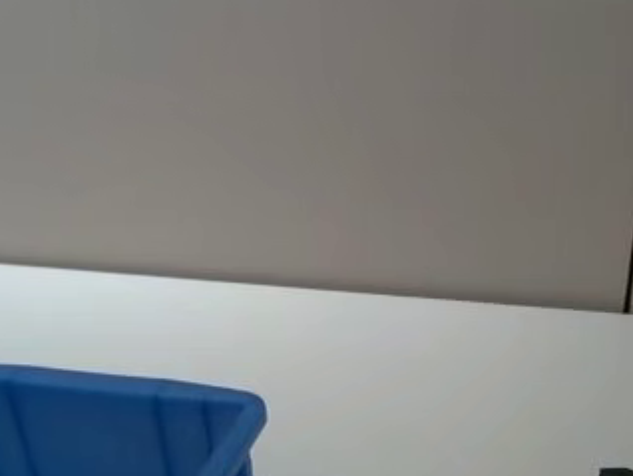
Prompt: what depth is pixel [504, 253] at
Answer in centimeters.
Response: approx. 56 centimeters

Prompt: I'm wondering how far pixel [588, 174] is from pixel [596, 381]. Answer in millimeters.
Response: approx. 144 millimeters

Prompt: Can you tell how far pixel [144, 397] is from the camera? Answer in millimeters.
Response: approx. 360 millimeters

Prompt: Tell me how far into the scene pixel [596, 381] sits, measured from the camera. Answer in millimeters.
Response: approx. 464 millimeters

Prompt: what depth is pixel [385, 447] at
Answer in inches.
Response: approx. 17 inches

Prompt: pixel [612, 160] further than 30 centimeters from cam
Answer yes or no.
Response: yes

